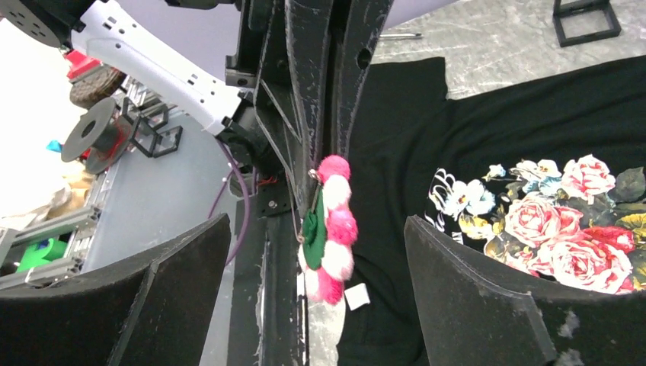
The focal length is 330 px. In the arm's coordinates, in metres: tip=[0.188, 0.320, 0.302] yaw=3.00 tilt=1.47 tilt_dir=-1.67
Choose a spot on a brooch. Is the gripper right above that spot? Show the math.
Brooch: pixel (329, 229)
Going straight down, the gripper lands at: (317, 224)
Error right in the image ≈ 0.009 m
Error up in the image ≈ -0.007 m
Image right, in the arm's axes = (cos(yaw), sin(yaw)) = (cos(3.00), sin(3.00)) = (-0.990, 0.141)
Image up, in the arm's axes = (-sin(yaw), cos(yaw)) = (-0.141, -0.990)
Move = error right × image right + error up × image up = 0.009 × (-0.990, 0.141) + (-0.007) × (-0.141, -0.990) = (-0.008, 0.008) m
Target = tip + move = (0.188, 0.320) + (-0.008, 0.008) = (0.180, 0.328) m
Length of the move = √((-0.008)² + 0.008²) = 0.011 m
Lined up (within 0.02 m)? 0.011 < 0.02, so yes
